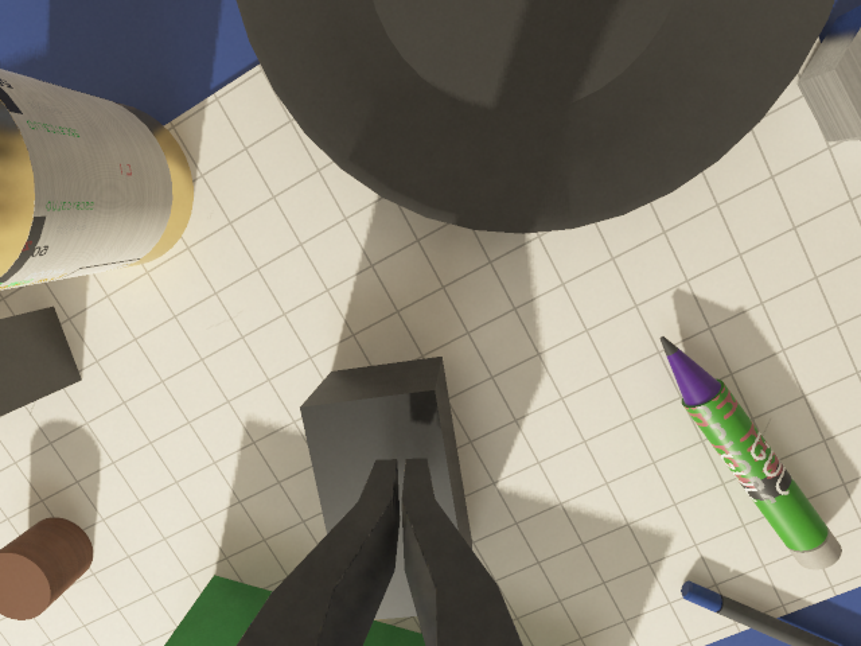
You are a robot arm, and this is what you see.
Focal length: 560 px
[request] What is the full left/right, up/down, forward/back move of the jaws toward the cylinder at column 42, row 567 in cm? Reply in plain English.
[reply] Move 14 centimetres left, 5 centimetres down and 4 centimetres forward.
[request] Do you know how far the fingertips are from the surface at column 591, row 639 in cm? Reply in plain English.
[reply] Approximately 13 centimetres.
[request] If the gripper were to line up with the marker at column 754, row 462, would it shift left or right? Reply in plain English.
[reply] That's right.
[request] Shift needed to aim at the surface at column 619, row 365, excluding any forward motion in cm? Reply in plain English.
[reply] Move 8 centimetres right and 3 centimetres up.
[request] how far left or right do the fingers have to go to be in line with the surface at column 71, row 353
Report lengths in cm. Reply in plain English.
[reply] I'd say 14 centimetres left.
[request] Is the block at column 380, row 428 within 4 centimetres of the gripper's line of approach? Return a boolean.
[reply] true
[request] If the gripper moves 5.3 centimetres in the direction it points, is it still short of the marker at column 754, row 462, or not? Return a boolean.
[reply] false
